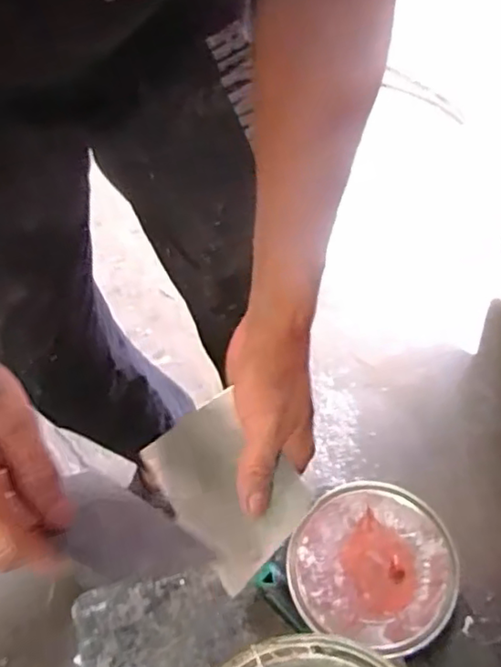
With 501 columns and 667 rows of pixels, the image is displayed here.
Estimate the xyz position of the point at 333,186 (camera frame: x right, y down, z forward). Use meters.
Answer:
(0.056, -0.096, 0.405)

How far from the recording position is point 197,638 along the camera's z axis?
54.6 centimetres

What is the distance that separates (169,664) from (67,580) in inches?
21.05

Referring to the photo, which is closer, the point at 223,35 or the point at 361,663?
the point at 361,663

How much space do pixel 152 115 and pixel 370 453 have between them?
73.1 centimetres

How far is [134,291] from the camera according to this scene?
136.8cm

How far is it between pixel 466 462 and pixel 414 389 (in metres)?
0.169

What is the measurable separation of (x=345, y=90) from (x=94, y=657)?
0.505m

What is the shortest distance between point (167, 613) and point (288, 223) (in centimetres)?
37.4

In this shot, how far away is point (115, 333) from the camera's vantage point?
2.587ft

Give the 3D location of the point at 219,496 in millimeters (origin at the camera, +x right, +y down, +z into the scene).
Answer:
(-21, 114, 422)

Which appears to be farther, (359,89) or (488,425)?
(488,425)

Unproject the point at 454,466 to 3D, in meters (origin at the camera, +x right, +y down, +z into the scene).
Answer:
(0.365, 0.238, 1.046)

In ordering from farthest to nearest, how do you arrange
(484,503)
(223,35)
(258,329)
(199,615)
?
(484,503), (199,615), (223,35), (258,329)

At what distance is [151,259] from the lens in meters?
1.387

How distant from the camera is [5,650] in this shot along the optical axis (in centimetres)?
94.7

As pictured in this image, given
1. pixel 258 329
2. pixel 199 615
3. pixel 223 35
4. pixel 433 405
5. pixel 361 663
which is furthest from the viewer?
pixel 433 405

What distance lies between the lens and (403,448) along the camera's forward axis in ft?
3.514

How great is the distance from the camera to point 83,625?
0.558 m

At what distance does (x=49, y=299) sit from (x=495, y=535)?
778 mm

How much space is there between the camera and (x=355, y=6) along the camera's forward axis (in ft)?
1.234

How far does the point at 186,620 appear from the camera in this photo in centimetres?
55.1
